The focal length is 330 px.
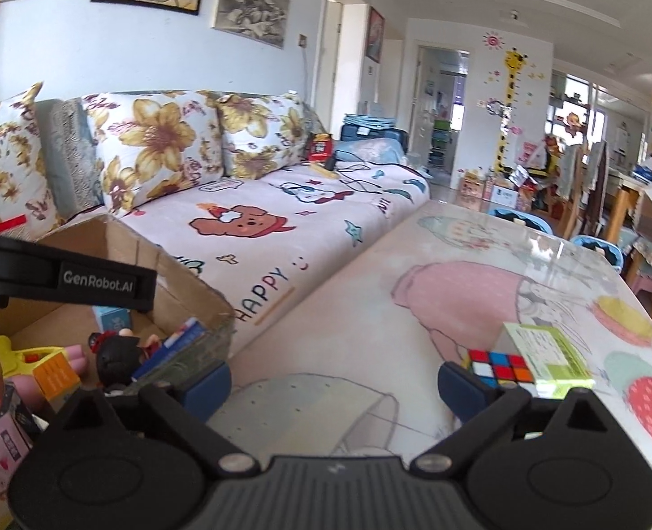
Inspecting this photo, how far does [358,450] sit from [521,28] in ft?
14.634

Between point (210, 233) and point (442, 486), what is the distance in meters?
0.823

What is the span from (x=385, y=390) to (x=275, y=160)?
1.256 meters

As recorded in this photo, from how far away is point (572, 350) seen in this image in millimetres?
230

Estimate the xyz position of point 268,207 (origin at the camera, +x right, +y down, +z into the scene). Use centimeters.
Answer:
(-18.3, -18.3, 104.1)

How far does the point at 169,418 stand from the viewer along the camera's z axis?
0.067m

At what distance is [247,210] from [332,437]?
2.843ft

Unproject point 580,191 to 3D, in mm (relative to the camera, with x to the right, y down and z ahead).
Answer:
(1832, -573, 1872)

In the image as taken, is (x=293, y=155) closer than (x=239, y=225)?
No

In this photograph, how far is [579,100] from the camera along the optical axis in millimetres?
3319

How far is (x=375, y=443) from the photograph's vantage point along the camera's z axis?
0.673 ft

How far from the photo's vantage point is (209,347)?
0.237 meters

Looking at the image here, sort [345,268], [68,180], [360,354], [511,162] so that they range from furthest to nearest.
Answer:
[511,162], [68,180], [345,268], [360,354]

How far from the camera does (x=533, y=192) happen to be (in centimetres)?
341.7

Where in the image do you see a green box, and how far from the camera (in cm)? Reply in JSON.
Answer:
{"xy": [549, 354], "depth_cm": 22.7}

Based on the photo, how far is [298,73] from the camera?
73.21 inches

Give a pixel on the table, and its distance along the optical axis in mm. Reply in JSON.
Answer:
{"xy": [383, 331], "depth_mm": 333}

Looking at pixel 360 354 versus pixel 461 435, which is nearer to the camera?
pixel 461 435

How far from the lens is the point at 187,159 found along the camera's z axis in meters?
0.961
